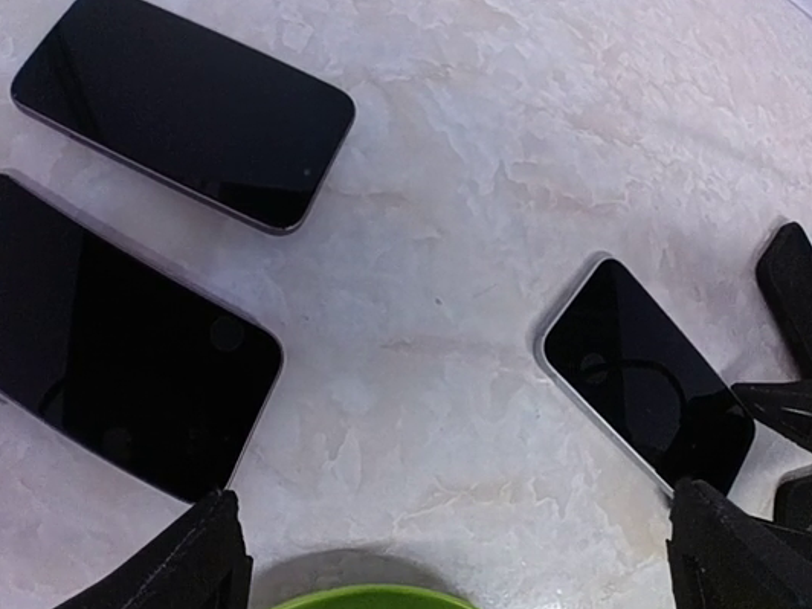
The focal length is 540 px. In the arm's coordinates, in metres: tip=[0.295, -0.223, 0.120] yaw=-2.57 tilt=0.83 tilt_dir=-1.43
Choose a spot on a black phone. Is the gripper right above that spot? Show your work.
Black phone: at (609, 345)
Where the gripper would land: (333, 462)
Error right in the picture ≈ 0.134 m
Error up in the picture ≈ 0.048 m
Picture right, in the arm's axes = (cos(yaw), sin(yaw)) = (cos(-2.57), sin(-2.57)) = (-0.841, -0.541)
Picture up, in the arm's axes = (-sin(yaw), cos(yaw)) = (0.541, -0.841)
Move = error right × picture right + error up × picture up = 0.134 × (-0.841, -0.541) + 0.048 × (0.541, -0.841) = (-0.087, -0.113) m
Goal = tip + move = (0.295, -0.223) + (-0.087, -0.113) = (0.208, -0.336) m
Distance to move = √((-0.087)² + (-0.113)²) = 0.143 m
Lined up (within 0.02 m)? 0.143 ≥ 0.02, so no
